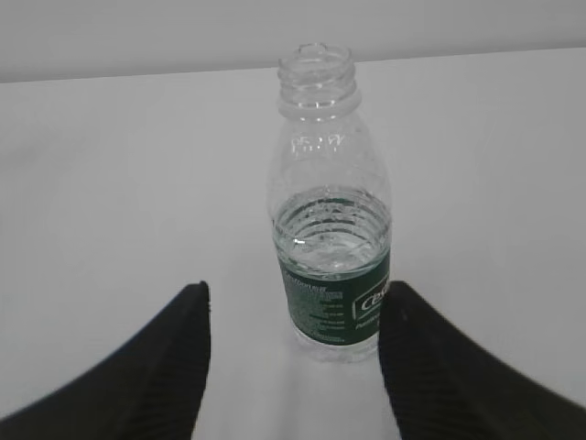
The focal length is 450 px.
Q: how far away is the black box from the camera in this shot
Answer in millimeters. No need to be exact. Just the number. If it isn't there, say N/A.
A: N/A
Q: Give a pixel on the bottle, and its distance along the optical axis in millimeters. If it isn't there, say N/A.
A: (331, 248), 203 millimetres
